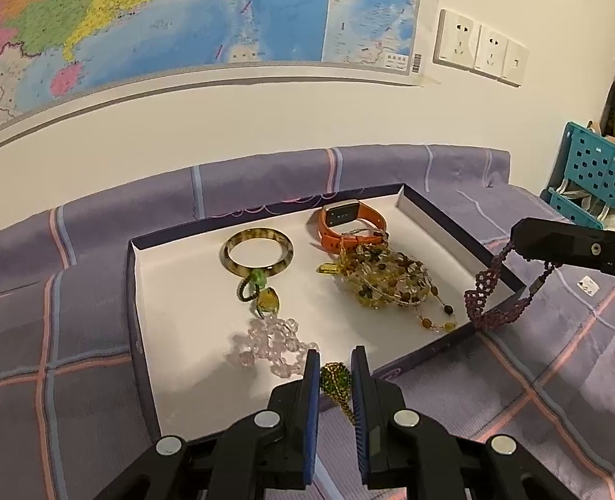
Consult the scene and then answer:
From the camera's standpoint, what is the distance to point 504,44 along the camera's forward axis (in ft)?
1.27

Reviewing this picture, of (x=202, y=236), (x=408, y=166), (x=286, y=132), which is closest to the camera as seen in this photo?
(x=202, y=236)

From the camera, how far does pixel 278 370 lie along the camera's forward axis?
19.5cm

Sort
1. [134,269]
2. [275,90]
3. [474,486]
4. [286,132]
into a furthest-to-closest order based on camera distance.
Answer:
1. [286,132]
2. [275,90]
3. [134,269]
4. [474,486]

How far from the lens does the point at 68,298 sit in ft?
0.73

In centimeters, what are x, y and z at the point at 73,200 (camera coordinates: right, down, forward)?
(-26.6, -6.3, 28.5)

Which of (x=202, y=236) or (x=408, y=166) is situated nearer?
(x=202, y=236)

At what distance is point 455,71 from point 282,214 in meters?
0.36

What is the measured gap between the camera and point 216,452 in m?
0.06

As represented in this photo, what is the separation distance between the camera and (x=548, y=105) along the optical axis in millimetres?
535

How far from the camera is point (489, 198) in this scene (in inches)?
16.43

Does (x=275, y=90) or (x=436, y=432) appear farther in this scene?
(x=275, y=90)

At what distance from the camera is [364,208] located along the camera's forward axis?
32.5 cm

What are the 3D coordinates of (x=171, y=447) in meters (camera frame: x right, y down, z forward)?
(-0.036, 0.048, 0.063)

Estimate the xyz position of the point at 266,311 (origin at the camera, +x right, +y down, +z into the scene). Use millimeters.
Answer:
(-31, 45, 231)

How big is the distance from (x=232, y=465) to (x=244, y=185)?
1.063 feet

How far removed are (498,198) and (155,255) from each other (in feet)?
1.55

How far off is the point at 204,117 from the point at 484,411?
1.222ft

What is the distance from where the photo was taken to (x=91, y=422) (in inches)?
5.81

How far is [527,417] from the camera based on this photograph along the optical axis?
0.16 m

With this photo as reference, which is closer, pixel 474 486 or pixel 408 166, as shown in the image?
pixel 474 486

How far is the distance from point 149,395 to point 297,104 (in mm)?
330

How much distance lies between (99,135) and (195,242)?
0.17 m
